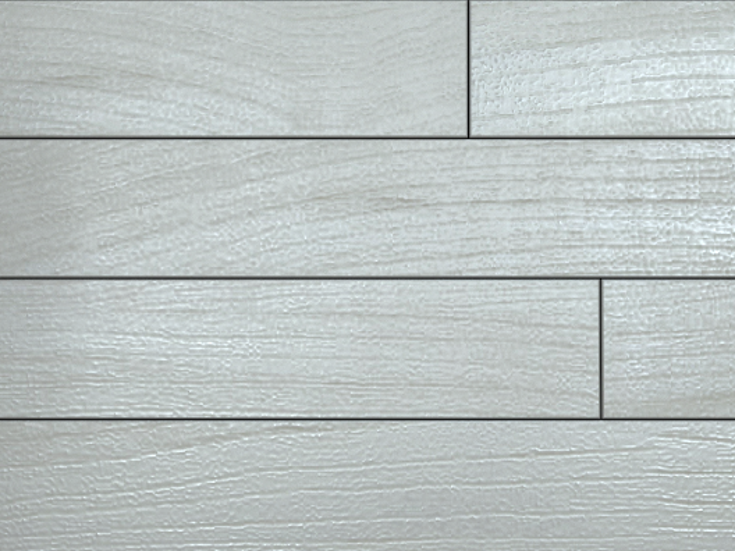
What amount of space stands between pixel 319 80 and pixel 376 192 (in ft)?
0.39

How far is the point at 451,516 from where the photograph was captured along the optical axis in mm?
1139

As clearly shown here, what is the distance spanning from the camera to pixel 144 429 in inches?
45.3

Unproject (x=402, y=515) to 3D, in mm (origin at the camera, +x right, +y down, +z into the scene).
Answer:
(33, 222, 1140)

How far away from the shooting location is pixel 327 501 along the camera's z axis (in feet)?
3.75

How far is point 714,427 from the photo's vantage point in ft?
3.72

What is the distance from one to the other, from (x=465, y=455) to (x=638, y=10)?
446 mm

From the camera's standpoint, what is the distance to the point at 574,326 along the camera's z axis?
1.14m

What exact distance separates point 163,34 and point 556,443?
0.53m

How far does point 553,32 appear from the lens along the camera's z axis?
115 cm

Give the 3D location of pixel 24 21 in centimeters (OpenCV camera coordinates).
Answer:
(-32, -24, 116)

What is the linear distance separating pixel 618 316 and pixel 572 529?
0.20 metres

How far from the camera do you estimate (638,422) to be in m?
1.14

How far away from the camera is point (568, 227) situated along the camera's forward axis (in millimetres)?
1143

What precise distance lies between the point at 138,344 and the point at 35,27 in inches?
12.3

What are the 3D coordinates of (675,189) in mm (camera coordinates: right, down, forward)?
(287, -80, 1142)

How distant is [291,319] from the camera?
1148 mm

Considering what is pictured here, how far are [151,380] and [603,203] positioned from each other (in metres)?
0.45
